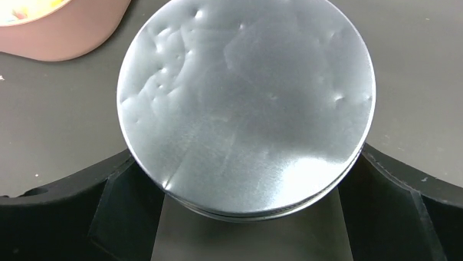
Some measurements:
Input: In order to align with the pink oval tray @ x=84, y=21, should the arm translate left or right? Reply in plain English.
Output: The pink oval tray @ x=84, y=21 lies to the gripper's left.
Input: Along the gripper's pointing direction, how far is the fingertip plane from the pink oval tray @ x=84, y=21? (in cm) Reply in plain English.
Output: In the gripper's forward direction, the gap from the tips to the pink oval tray @ x=84, y=21 measures 4.9cm.
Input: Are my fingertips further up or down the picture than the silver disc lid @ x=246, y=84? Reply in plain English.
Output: The fingertips are further down in the picture.
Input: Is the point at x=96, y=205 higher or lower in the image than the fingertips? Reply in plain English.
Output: The point at x=96, y=205 is lower in the image.
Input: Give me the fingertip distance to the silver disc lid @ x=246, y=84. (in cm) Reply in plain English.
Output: The distance from the fingertips to the silver disc lid @ x=246, y=84 is 6.3cm.
